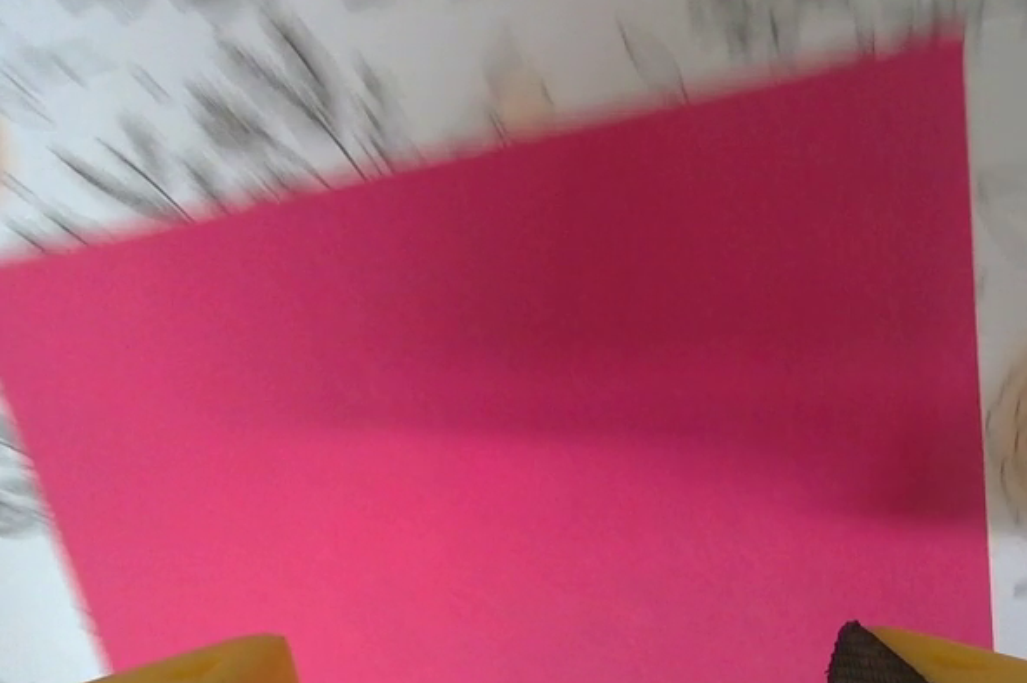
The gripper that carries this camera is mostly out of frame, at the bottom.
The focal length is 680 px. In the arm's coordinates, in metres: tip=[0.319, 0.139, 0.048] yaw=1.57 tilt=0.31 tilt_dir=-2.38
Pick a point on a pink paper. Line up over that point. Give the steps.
Pink paper: pixel (561, 430)
Where the gripper would land: (606, 553)
Gap right in the picture ≈ -0.008 m
Gap up in the picture ≈ 0.024 m
Picture right, in the arm's axes = (cos(yaw), sin(yaw)) = (cos(1.57), sin(1.57)) = (0.001, 1.000)
Picture up, in the arm's axes = (-sin(yaw), cos(yaw)) = (-1.000, 0.001)
Move = gap right * picture right + gap up * picture up = -0.008 * (0.001, 1.000) + 0.024 * (-1.000, 0.001) = (-0.024, -0.008) m
Goal = tip + move = (0.319, 0.139) + (-0.024, -0.008) = (0.295, 0.131) m
Length of the move = sqrt((-0.024)^2 + (-0.008)^2) = 0.025 m
Lined up before moving (within 0.02 m)? 0.025 >= 0.02, so no
